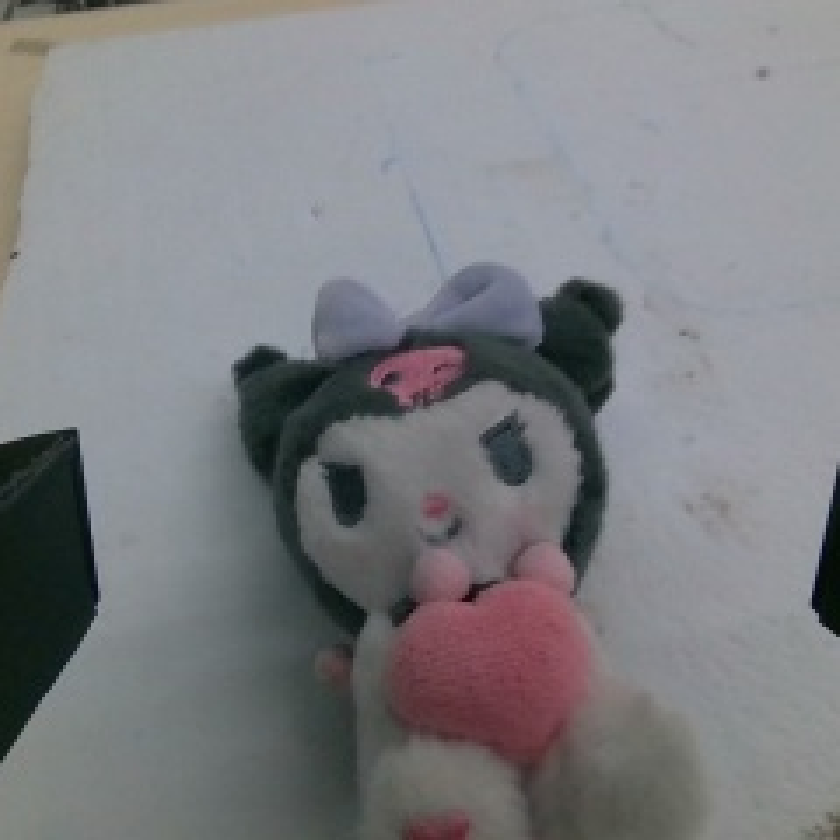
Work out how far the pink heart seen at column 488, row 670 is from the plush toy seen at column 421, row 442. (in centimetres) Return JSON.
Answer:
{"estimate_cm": 4.0}
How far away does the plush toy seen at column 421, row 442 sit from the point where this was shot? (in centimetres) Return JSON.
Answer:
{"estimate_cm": 12.8}
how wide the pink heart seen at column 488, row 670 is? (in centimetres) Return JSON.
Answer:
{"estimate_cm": 2.7}
